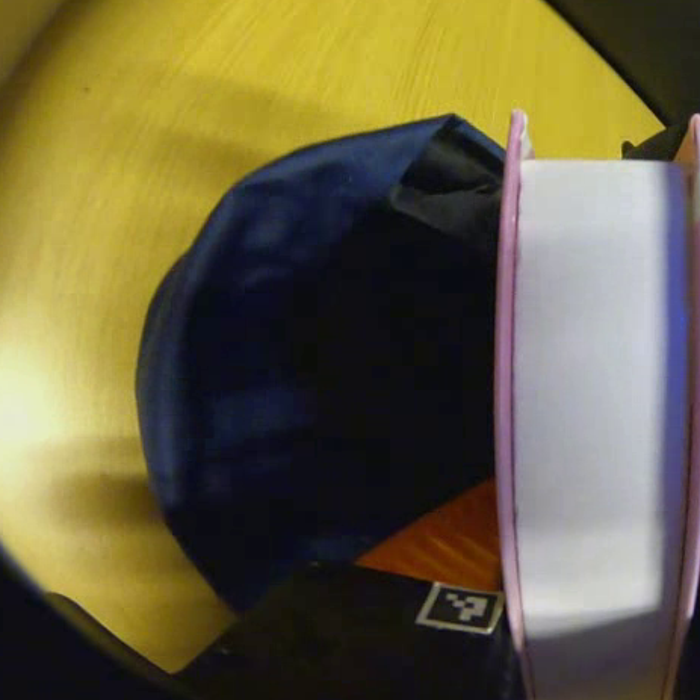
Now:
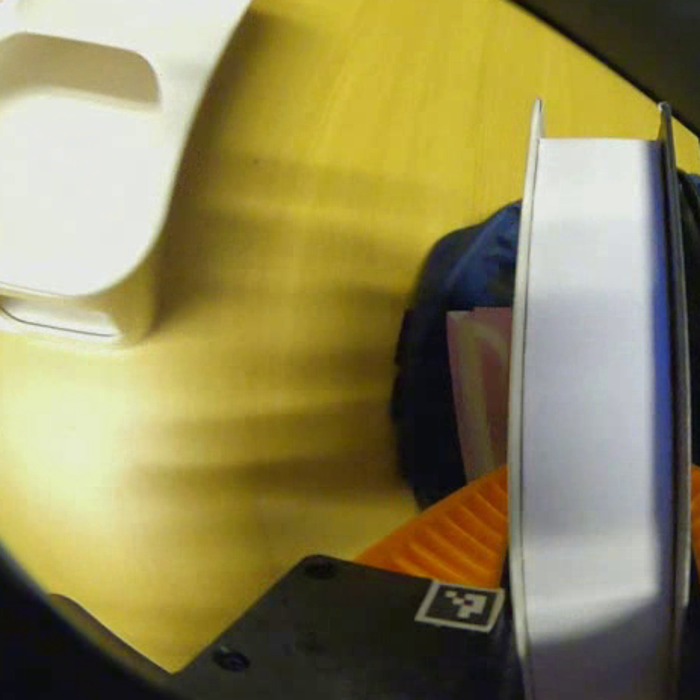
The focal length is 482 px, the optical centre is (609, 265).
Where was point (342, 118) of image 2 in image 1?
[234, 35]
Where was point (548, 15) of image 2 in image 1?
out of view
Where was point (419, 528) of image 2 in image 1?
on the gripper
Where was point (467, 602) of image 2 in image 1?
on the gripper
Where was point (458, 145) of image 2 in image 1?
[379, 89]
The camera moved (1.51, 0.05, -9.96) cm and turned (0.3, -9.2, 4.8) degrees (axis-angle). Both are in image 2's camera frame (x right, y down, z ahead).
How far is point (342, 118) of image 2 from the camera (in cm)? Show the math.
Same point in image 1: (234, 35)
Lens distortion: too large to triangulate
Depth ≈ 30.3 cm
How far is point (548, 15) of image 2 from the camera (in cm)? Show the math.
Same point in image 1: out of view, so can't triangulate
Depth ≈ 51.1 cm
